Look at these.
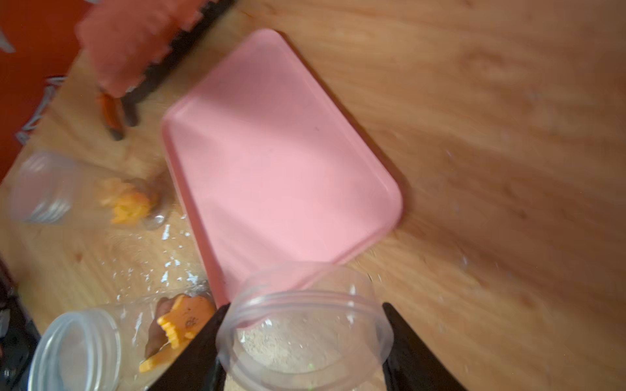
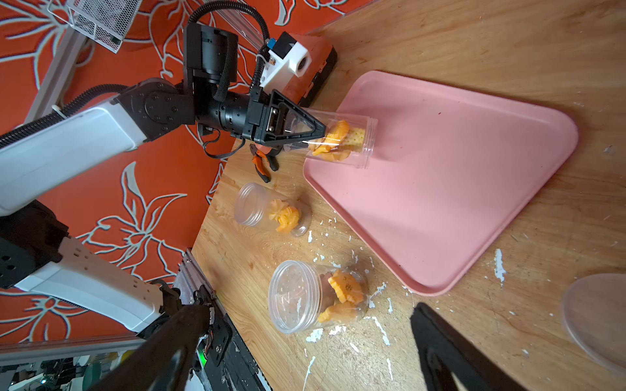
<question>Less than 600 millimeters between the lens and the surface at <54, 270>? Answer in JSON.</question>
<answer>{"value": true}</answer>
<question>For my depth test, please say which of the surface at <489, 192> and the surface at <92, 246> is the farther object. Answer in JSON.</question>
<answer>{"value": "surface at <92, 246>"}</answer>
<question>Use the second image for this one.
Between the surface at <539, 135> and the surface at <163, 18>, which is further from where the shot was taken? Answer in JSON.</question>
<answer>{"value": "surface at <163, 18>"}</answer>
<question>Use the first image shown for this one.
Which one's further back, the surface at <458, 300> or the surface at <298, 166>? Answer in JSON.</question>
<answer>{"value": "surface at <298, 166>"}</answer>
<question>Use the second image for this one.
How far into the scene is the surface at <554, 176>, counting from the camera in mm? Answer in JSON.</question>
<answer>{"value_mm": 207}</answer>
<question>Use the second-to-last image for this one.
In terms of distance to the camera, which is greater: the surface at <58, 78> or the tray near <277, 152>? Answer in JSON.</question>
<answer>{"value": "surface at <58, 78>"}</answer>
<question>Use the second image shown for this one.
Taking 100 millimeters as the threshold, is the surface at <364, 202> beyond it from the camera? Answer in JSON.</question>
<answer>{"value": true}</answer>
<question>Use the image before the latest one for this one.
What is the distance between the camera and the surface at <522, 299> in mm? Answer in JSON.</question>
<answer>{"value_mm": 169}</answer>
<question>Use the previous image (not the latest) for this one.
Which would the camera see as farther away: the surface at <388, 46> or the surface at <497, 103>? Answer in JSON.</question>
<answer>{"value": "surface at <388, 46>"}</answer>
